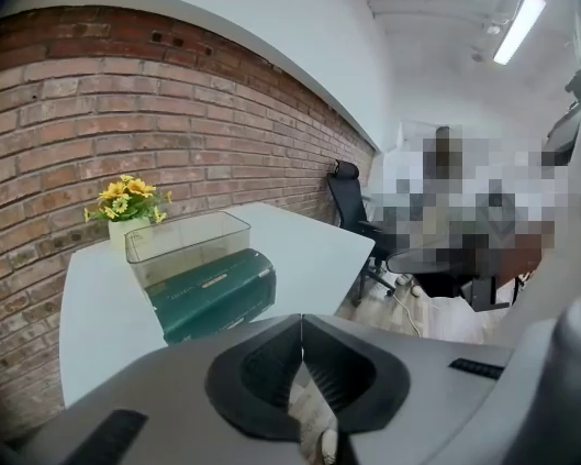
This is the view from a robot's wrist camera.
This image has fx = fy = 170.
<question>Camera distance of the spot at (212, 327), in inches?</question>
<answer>About 6.4 inches</answer>
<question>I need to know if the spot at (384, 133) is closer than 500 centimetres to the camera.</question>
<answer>Yep</answer>
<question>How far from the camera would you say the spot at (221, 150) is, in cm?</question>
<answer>About 59.5 centimetres</answer>
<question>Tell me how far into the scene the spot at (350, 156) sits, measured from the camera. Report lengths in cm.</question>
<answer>About 166.2 centimetres</answer>
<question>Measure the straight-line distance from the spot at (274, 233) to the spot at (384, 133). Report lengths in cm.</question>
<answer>About 262.5 centimetres</answer>
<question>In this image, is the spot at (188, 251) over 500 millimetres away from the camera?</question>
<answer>Nope</answer>
